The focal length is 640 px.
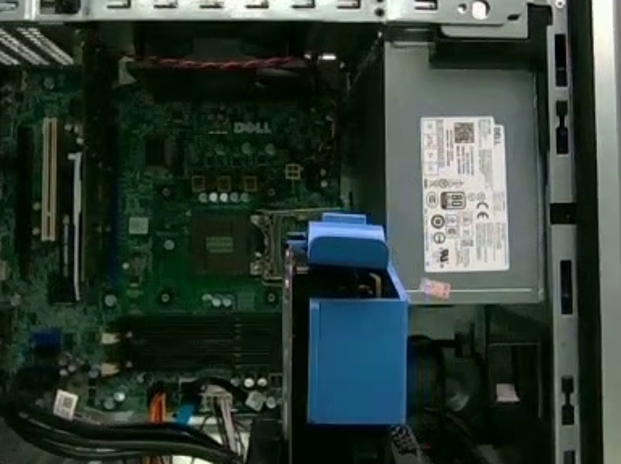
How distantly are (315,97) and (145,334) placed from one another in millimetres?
203

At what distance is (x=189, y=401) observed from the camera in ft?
1.426

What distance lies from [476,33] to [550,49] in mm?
39

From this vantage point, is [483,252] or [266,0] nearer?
[266,0]

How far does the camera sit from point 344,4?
0.986 feet

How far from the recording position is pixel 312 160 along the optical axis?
0.455 meters

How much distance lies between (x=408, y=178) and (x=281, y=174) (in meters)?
0.152

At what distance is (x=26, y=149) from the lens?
1.435ft

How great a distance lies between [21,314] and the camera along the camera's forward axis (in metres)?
0.445

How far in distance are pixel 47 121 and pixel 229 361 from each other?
20.9 cm

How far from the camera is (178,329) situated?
0.447 metres

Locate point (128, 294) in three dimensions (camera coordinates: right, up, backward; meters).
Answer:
(-0.129, -0.043, -0.449)

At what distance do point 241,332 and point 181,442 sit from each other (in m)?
0.087

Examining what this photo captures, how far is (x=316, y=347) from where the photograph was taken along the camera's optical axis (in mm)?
129

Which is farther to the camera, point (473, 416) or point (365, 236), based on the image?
point (473, 416)

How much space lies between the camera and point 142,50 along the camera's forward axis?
314 millimetres

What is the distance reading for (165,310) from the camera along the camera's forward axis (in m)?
0.451

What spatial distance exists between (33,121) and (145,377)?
0.650 feet

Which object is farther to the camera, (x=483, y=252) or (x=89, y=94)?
(x=89, y=94)

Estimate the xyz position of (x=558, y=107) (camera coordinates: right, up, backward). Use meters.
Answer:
(0.122, 0.062, -0.312)

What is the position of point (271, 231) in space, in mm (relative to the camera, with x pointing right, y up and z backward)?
(-28, 1, -451)

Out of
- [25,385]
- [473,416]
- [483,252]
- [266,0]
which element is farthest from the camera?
[473,416]

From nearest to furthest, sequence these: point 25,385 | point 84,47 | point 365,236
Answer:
1. point 365,236
2. point 84,47
3. point 25,385
